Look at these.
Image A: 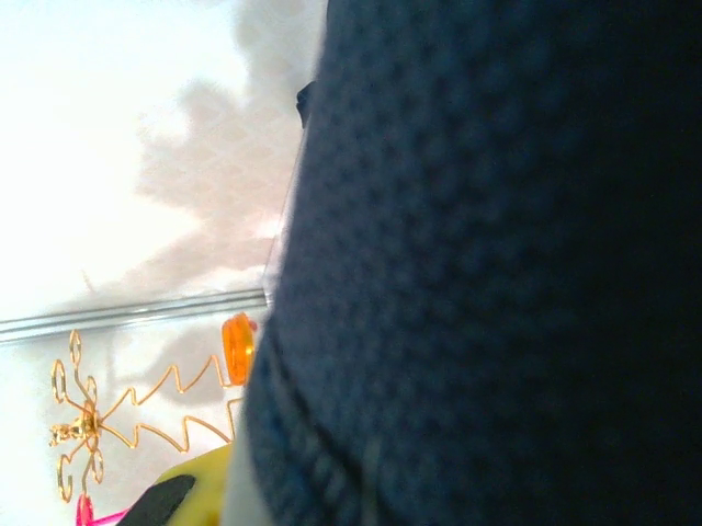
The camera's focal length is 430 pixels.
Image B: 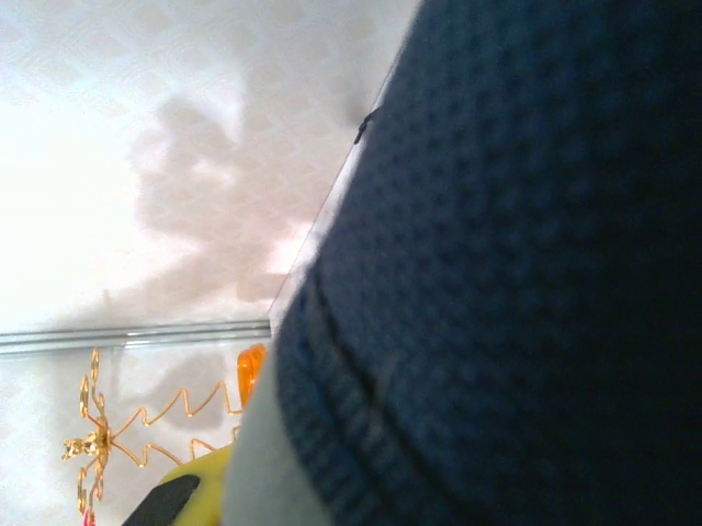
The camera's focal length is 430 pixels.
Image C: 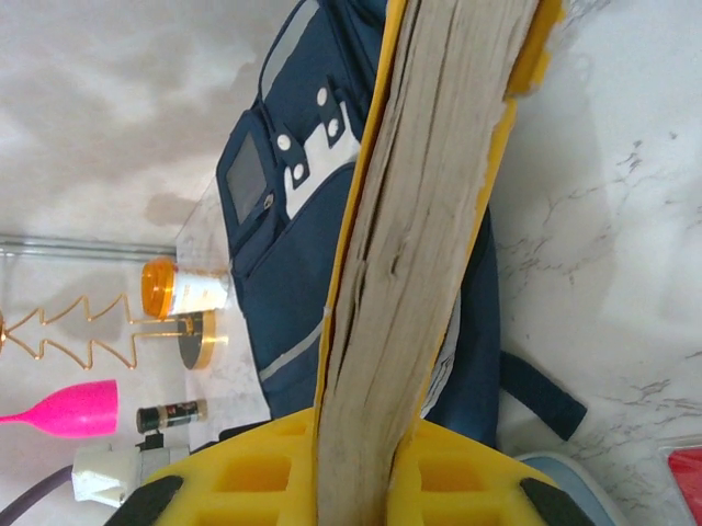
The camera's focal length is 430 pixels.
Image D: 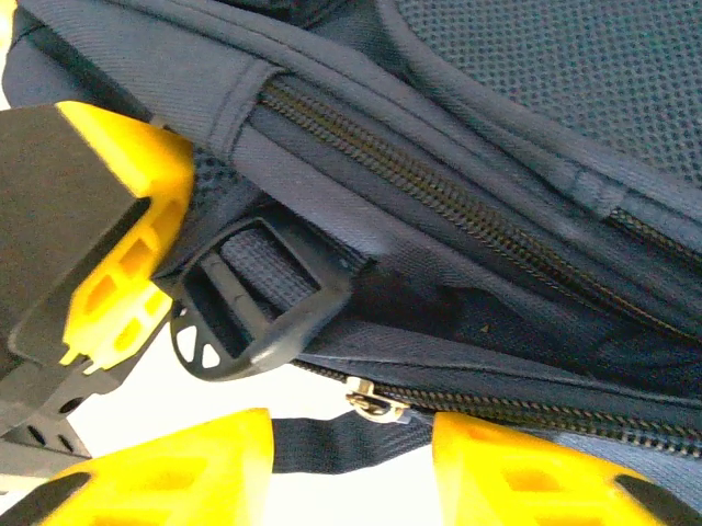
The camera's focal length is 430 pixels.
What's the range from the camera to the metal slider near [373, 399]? Somewhere near 9.8 centimeters.
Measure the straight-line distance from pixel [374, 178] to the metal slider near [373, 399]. About 5.0 centimeters, straight-line.
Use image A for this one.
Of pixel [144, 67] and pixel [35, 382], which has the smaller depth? Pixel [144, 67], by the look of it.
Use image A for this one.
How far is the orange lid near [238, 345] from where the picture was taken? The depth is 52.6 centimeters.
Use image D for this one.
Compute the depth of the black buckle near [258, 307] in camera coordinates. 9.6 centimeters or so.
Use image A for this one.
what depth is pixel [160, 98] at Approximately 42.4 centimeters.
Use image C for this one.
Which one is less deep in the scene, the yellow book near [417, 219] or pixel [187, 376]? The yellow book near [417, 219] is closer.
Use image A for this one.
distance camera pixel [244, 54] I'd estimate 40.9 centimeters.
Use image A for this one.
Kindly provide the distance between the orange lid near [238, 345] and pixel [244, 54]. approx 32.3 centimeters
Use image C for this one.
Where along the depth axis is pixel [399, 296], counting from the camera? Close to 6.4 centimeters.
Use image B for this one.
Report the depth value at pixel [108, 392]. 79.6 centimeters from the camera.
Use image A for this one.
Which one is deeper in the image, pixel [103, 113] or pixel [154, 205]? I think pixel [154, 205].
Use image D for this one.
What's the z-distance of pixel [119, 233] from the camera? 9.0 centimeters from the camera.
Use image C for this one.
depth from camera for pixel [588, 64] 24.8 centimeters.
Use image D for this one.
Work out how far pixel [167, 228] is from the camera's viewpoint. Roughly 10.4 centimeters.
